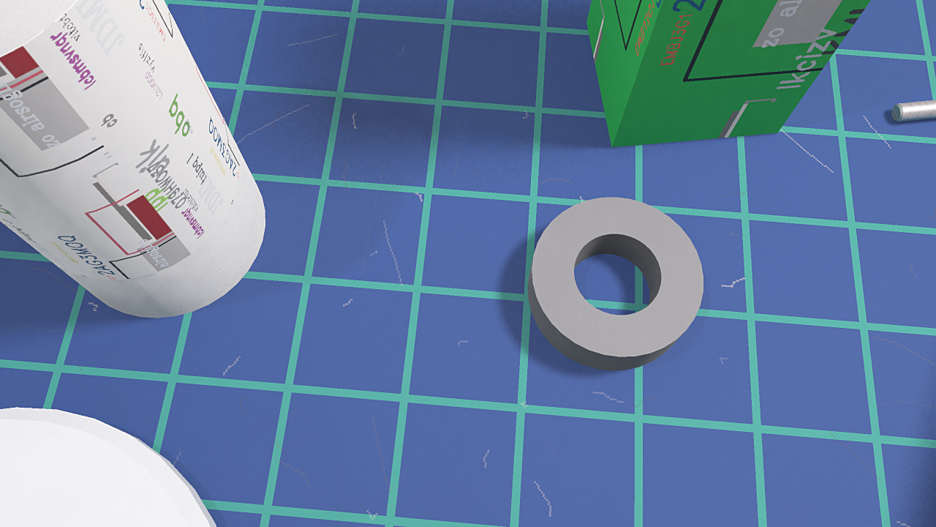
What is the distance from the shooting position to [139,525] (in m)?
0.251

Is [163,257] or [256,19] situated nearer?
[163,257]

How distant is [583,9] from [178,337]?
0.738ft

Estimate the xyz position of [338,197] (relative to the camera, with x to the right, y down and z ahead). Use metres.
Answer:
(-0.053, -0.027, 0.317)

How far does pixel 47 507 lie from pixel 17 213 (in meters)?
0.101

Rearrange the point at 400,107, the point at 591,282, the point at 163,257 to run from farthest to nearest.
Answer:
the point at 400,107 → the point at 591,282 → the point at 163,257

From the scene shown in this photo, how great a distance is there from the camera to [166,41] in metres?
0.206

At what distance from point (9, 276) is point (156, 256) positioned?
9.2 cm

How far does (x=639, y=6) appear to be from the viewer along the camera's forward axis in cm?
26.9

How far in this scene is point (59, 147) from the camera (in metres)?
0.190

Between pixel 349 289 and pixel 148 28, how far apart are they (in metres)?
0.132

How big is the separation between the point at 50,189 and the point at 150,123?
0.031 meters

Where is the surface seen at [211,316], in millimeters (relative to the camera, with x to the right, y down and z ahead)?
(-98, 20, 297)

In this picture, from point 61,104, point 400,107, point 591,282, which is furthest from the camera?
point 400,107

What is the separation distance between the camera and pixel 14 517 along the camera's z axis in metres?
0.251

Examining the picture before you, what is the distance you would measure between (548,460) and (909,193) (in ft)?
0.613

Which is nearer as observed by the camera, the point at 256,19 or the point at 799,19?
the point at 799,19

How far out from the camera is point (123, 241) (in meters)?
0.237

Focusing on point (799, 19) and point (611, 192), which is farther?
point (611, 192)

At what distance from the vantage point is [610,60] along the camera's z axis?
315mm

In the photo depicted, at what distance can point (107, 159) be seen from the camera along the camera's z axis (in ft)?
0.665

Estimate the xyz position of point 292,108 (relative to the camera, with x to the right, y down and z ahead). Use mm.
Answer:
(-75, -66, 333)

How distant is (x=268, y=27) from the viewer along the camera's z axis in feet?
1.144
